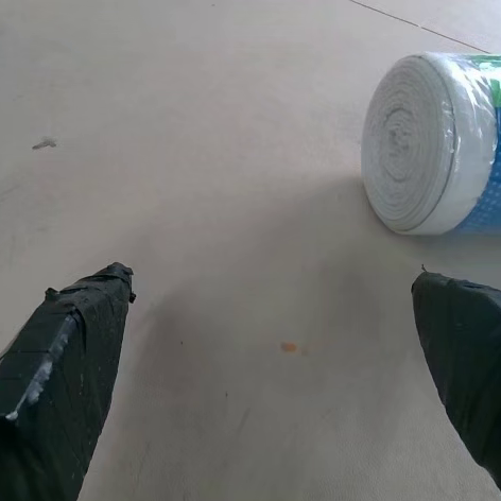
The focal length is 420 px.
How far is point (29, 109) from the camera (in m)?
0.18
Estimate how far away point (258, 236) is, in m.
0.14
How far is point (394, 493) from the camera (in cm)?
9.3
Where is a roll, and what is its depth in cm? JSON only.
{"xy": [468, 142], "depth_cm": 11.3}
